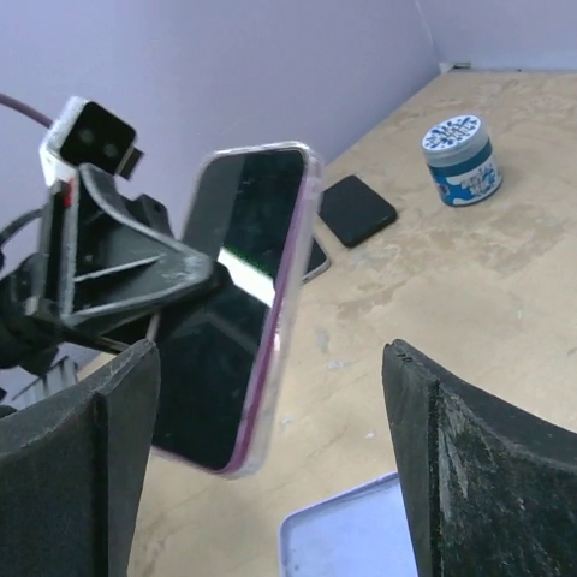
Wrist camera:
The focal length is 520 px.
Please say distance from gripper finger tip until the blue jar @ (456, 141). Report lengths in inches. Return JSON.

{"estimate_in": 16.7}

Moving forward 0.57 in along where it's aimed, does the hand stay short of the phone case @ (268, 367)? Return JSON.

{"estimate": true}

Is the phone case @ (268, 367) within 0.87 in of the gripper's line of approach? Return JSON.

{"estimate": false}

